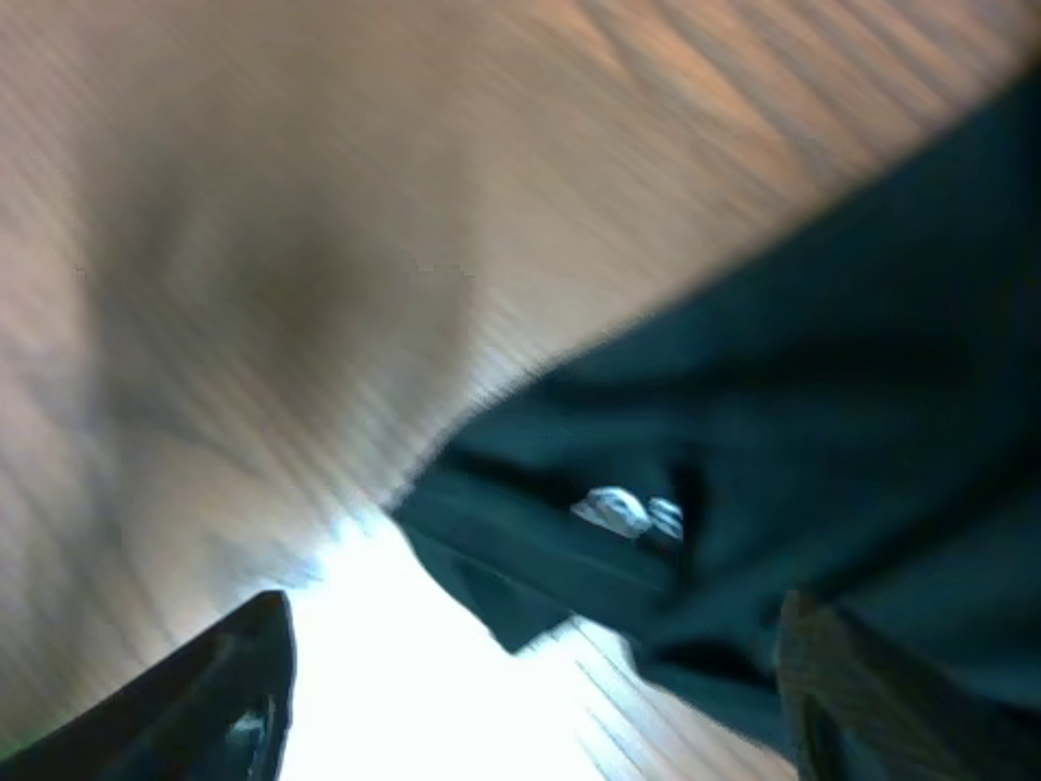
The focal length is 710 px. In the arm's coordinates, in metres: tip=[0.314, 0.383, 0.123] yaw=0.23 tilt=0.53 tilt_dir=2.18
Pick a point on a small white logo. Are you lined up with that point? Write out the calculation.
Small white logo: at (608, 508)
Where the gripper would land: (616, 526)
Gap right in the picture ≈ -0.003 m
Gap up in the picture ≈ 0.006 m
Picture right, in the arm's axes = (cos(yaw), sin(yaw)) = (cos(0.23), sin(0.23)) = (0.974, 0.228)
Picture up, in the arm's axes = (-sin(yaw), cos(yaw)) = (-0.228, 0.974)
Move = gap right × picture right + gap up × picture up = -0.003 × (0.974, 0.228) + 0.006 × (-0.228, 0.974) = (-0.004, 0.005) m
New position = tip + move = (0.314, 0.383) + (-0.004, 0.005) = (0.310, 0.388) m
Distance to move = √((-0.004)² + 0.005²) = 0.006 m
Lined up (within 0.02 m)? 0.006 < 0.02, so yes
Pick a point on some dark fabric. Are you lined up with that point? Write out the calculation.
Dark fabric: at (920, 413)
Where the gripper would land: (616, 526)
Gap right in the picture ≈ 0.086 m
Gap up in the picture ≈ 0.035 m
Picture right, in the arm's axes = (cos(yaw), sin(yaw)) = (cos(0.23), sin(0.23)) = (0.974, 0.228)
Picture up, in the arm's axes = (-sin(yaw), cos(yaw)) = (-0.228, 0.974)
Move = gap right × picture right + gap up × picture up = 0.086 × (0.974, 0.228) + 0.035 × (-0.228, 0.974) = (0.076, 0.054) m
New position = tip + move = (0.314, 0.383) + (0.076, 0.054) = (0.390, 0.437) m
Distance to move = √(0.076² + 0.054²) = 0.093 m
Lined up (within 0.02 m)? 0.093 ≥ 0.02, so no
